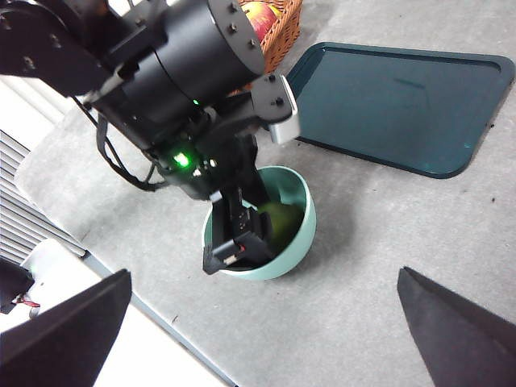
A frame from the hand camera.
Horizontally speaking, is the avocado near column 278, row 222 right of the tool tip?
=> Yes
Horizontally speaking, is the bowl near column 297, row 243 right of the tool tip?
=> Yes
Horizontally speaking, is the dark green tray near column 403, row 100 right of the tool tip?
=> Yes
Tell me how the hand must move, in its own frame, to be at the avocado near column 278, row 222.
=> 1.2 centimetres right, 7.4 centimetres down, 19.7 centimetres forward
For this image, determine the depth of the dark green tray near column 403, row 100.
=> About 41.6 centimetres
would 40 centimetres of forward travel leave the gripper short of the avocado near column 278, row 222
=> No
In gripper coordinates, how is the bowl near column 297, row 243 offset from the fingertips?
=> 2.7 centimetres right, 7.6 centimetres down, 16.2 centimetres forward
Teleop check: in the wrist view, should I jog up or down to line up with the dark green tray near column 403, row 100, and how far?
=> 1.9 centimetres up
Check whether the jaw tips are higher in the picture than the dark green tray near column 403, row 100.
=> No
